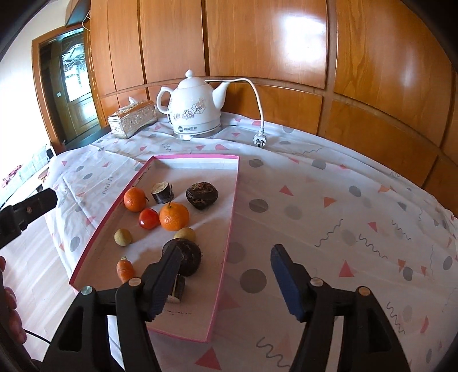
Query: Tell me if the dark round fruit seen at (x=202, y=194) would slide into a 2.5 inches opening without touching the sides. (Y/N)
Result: Y
